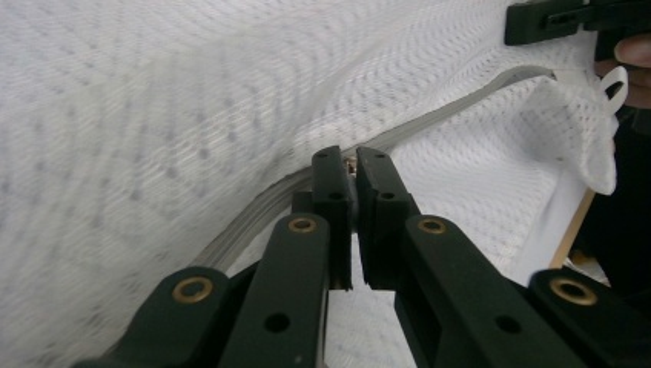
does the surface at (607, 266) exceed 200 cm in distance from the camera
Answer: no
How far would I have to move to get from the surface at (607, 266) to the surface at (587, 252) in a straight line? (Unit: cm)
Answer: Taking depth into account, the surface at (607, 266) and the surface at (587, 252) are 8.3 cm apart.
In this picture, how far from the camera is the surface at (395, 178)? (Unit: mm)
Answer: From where the picture was taken, the surface at (395, 178) is about 93 mm away.
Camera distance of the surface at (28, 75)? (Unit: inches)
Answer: The camera sees the surface at (28, 75) at a depth of 3.5 in.
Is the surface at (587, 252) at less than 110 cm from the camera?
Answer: no
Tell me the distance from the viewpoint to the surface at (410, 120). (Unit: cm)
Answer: From the lens, the surface at (410, 120) is about 16.3 cm away.
